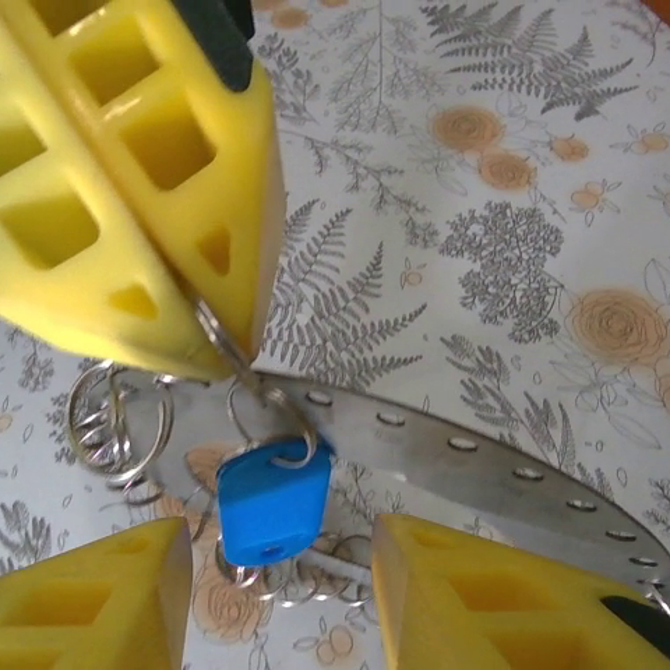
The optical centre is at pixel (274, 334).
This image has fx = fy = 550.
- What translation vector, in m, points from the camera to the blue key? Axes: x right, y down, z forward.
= (-0.001, 0.034, 0.107)
